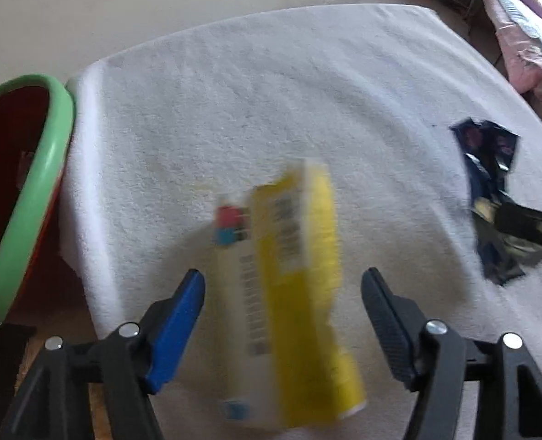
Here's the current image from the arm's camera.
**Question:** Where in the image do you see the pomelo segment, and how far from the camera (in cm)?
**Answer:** I can't find the pomelo segment in this picture.

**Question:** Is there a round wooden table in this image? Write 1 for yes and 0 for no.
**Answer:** 0

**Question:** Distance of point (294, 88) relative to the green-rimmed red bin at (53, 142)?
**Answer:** 18.5 centimetres

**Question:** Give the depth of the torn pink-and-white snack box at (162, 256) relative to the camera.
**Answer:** I don't see any torn pink-and-white snack box in this image.

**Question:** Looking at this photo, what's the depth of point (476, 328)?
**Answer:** 14.2 centimetres

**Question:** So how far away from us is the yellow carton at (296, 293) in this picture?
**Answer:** 10.7 centimetres

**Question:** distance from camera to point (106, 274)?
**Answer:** 13.6 centimetres

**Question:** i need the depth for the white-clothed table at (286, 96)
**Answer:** 20.5 centimetres

